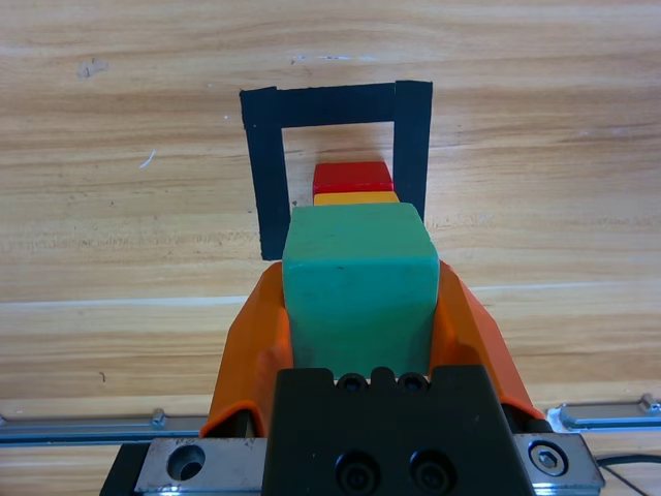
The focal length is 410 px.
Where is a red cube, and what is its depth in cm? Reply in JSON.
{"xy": [349, 176], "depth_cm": 21.1}
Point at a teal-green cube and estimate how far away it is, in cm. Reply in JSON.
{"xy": [362, 269], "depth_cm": 10.2}
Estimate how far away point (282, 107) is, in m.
0.220
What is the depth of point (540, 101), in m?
0.217
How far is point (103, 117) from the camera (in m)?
0.223
